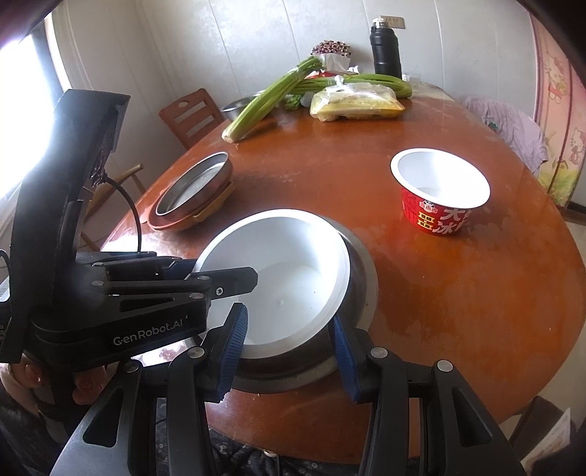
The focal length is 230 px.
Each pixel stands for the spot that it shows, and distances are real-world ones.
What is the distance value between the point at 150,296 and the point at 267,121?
593 mm

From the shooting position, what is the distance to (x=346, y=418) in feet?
0.386

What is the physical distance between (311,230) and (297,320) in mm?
62

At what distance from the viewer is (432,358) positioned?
0.419ft

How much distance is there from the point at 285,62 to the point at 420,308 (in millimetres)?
1303

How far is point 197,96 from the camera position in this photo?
105.3cm

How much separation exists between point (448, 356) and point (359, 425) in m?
0.083

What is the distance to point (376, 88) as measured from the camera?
42.9cm

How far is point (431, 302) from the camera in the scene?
156mm

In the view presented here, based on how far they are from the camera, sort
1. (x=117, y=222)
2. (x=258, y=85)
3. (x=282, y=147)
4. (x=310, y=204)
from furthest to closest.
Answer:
1. (x=258, y=85)
2. (x=117, y=222)
3. (x=282, y=147)
4. (x=310, y=204)

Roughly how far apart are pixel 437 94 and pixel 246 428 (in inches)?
39.81

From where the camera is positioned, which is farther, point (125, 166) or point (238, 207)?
point (125, 166)

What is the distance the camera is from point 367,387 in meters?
0.064

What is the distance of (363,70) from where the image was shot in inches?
32.30

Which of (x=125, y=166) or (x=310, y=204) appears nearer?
(x=310, y=204)

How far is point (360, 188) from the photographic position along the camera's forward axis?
267 millimetres

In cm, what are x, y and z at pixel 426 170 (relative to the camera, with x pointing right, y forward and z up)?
(16.1, 21.7, 9.3)

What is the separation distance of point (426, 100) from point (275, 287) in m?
0.743

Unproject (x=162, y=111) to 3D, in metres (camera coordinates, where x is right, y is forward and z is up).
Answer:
(-0.647, 0.857, 0.713)

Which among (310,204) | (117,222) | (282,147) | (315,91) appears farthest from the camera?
(117,222)

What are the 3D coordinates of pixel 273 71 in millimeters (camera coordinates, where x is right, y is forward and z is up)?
(-88, 958, 991)

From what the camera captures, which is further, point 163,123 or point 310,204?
point 163,123

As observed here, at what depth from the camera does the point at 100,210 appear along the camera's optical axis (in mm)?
792
